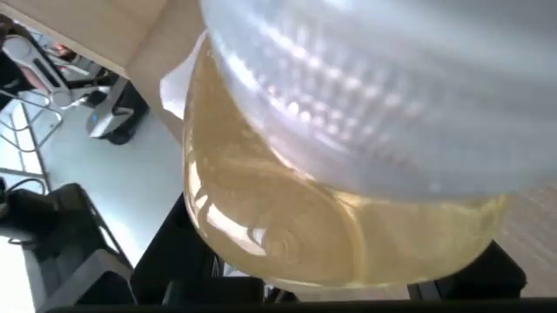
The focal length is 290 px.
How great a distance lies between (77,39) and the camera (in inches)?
24.54

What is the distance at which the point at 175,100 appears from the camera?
399mm

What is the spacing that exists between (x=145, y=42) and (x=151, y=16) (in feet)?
0.212

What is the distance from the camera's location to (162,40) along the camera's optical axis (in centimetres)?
64.8

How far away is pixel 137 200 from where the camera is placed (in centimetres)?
165.7

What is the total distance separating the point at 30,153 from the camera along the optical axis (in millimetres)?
2383

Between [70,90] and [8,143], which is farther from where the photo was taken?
[8,143]

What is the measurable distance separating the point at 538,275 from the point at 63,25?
84.7 cm

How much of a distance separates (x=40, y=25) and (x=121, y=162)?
4.672ft

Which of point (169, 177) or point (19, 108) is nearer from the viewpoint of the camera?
point (169, 177)

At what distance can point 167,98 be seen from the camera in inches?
16.02

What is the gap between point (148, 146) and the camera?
5.792ft

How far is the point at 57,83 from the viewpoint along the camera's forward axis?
157.9 cm

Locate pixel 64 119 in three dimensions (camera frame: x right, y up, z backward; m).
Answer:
(-1.848, 0.307, -2.435)

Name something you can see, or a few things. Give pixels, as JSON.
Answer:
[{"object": "bottle", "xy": [349, 174]}]

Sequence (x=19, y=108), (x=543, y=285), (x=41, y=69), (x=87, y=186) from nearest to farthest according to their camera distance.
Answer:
1. (x=543, y=285)
2. (x=41, y=69)
3. (x=87, y=186)
4. (x=19, y=108)

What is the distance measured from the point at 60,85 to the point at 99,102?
0.225 m

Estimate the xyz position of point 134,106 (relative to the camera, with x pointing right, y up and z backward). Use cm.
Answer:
(-90.7, 30.7, -178.6)
